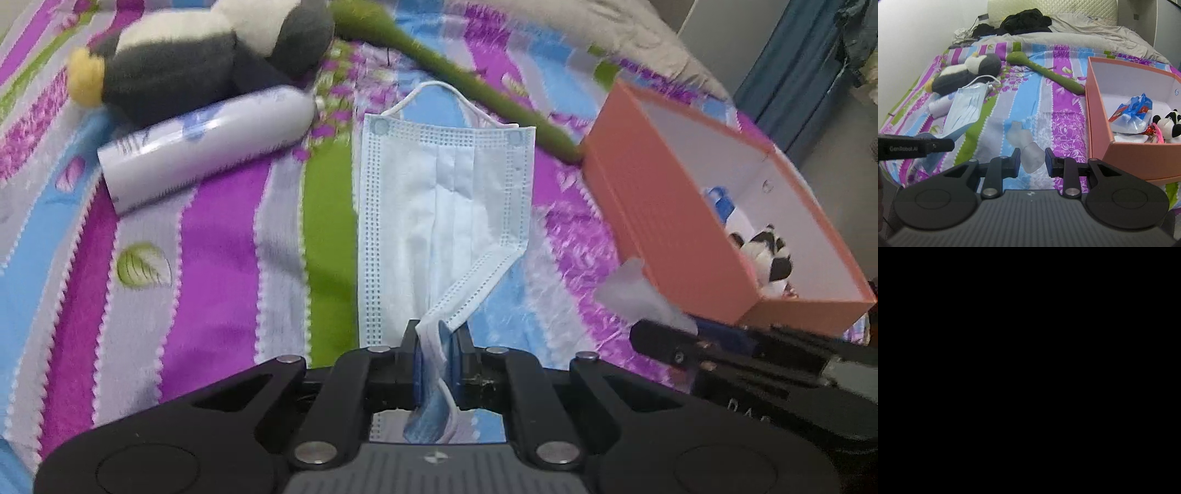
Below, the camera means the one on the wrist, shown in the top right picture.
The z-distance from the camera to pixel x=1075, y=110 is 14 inches.
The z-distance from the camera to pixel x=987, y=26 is 62 inches.
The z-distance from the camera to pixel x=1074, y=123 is 12 inches.
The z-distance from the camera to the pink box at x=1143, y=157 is 5 inches.
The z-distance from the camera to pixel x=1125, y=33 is 33 inches.
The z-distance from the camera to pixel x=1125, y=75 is 13 inches.
